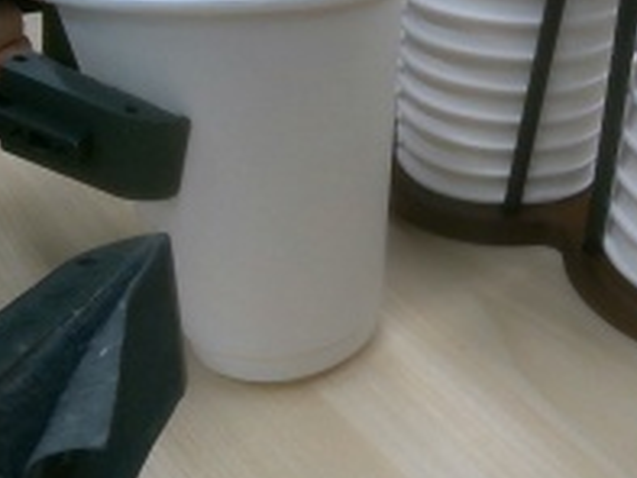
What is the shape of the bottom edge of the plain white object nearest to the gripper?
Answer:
Round, curved
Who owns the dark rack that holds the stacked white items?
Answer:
The photo does not show who owns the rack, so I cannot tell.
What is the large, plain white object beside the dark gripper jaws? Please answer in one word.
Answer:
Cup
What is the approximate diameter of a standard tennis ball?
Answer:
About 6.7 centimetres
What depth does the camera see the cup near (253, 163) at? Tell me briefly.
Answer:
0.170 metres.
